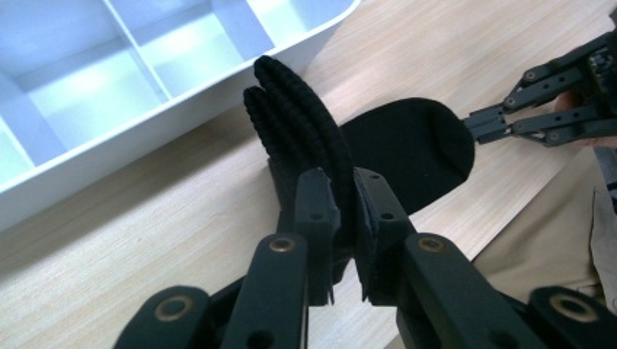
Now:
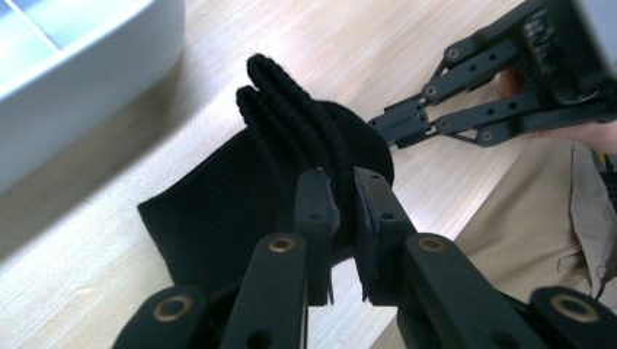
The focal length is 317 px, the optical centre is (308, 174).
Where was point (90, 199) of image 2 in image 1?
[235, 151]
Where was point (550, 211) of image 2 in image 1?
[572, 243]
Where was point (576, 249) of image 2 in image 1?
[595, 281]
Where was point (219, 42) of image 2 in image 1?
[335, 55]
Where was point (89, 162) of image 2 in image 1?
[238, 123]
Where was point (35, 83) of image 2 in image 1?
[280, 53]
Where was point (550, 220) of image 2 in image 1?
[571, 251]
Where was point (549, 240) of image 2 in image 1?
[569, 269]
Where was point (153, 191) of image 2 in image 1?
hidden
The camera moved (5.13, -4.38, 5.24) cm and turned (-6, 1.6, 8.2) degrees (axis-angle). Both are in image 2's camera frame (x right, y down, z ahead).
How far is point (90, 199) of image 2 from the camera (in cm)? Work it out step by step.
Match in image 1: (235, 151)
Lens distortion: small
Corrected for the turn = (235, 151) rotated by (6, -1.6, -8.2) degrees = (220, 129)
Disparity in x = 220 − 90 = 130 px
Pixels from centre = 220 − 308 = -88 px
Depth = (focal length × move right − pixels from centre × move ahead) ÷ disparity = (317 × 5.13 − (-88) × 5.24) ÷ 130 = (1626.21 − (-461.12)) ÷ 130 = 2087.33 ÷ 130 = 16.1 cm
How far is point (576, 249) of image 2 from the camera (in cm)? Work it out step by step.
Match in image 1: (595, 281)
Lens distortion: small
Corrected for the turn = (595, 281) rotated by (6, -1.6, -8.2) degrees = (583, 204)
Disparity in y = 204 − 249 = -45 px
Pixels from centre = 204 − 174 = 30 px
Depth = (focal length × move down − pixels from centre × move ahead) ÷ disparity = (317 × (-4.38) − 30 × 5.24) ÷ (-45) = (-1388.46 − 157.2) ÷ (-45) = -1545.66 ÷ (-45) = 34.3 cm
